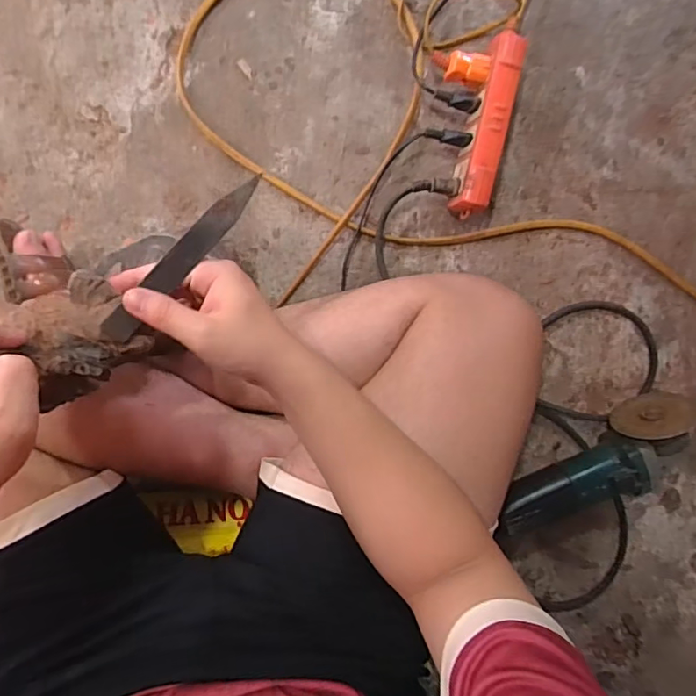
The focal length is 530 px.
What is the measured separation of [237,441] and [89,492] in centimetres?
14.5

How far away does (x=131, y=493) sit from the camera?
50.6 centimetres

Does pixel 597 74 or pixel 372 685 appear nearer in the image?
pixel 372 685

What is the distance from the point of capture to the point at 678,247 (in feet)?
2.21

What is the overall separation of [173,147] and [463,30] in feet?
1.20

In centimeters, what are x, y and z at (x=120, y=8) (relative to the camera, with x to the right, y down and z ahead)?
(-26.0, -38.7, 60.3)

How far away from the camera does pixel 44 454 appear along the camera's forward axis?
448 mm

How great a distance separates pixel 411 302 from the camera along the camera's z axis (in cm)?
50.1

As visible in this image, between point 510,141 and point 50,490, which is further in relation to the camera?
point 510,141

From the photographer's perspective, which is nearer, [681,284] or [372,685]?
[372,685]

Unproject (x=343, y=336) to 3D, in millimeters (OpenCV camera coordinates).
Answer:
(-5, -11, 503)

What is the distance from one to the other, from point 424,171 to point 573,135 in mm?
182

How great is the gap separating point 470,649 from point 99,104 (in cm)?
66.4

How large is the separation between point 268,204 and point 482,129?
256mm

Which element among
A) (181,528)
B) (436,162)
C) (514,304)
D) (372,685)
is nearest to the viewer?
(372,685)

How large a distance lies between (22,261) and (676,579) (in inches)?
34.50

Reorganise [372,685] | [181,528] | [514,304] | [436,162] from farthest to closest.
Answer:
1. [436,162]
2. [181,528]
3. [514,304]
4. [372,685]

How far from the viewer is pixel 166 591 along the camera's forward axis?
0.46m

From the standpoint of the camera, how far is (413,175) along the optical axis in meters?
0.65

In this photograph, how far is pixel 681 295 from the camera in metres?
0.67

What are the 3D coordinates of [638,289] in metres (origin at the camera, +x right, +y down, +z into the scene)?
(0.360, -0.073, 0.671)

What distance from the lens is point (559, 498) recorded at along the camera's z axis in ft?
2.08

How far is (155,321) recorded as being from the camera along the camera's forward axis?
13.75 inches
